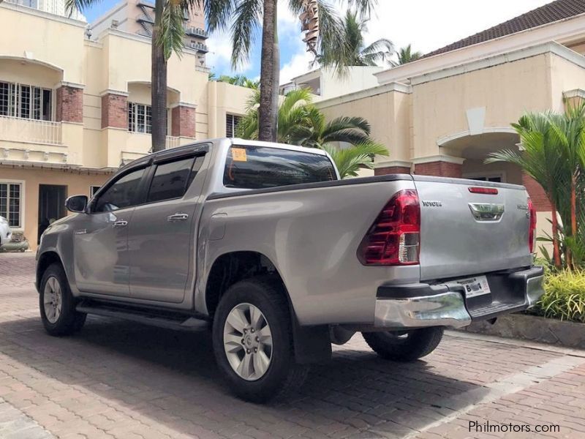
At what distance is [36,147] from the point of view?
20.2 m

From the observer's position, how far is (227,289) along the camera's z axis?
4531mm

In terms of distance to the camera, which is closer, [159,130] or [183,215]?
[183,215]

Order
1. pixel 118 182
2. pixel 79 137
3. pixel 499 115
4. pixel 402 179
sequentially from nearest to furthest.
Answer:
1. pixel 402 179
2. pixel 118 182
3. pixel 499 115
4. pixel 79 137

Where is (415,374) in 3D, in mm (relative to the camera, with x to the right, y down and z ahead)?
(1114, 1405, 5055)

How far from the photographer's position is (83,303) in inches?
243

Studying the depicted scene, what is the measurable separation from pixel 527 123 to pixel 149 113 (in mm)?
18957

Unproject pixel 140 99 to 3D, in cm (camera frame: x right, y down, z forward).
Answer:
(-642, -506, 2353)

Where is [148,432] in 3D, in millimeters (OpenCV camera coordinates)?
(-955, 1412, 3715)

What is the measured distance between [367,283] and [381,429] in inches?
40.6

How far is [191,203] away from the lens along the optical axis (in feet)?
15.9

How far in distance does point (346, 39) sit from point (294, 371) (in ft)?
43.9

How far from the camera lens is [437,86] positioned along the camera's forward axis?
15180 mm

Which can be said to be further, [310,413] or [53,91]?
[53,91]

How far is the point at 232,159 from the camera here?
5.04m

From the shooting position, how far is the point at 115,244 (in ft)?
18.4

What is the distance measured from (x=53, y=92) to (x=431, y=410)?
2116cm

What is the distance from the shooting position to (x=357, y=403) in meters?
4.29

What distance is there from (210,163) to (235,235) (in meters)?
0.90

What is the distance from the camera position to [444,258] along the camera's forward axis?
3773 millimetres

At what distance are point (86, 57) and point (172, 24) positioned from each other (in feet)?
33.3

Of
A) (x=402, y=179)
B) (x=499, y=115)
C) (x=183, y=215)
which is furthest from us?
(x=499, y=115)
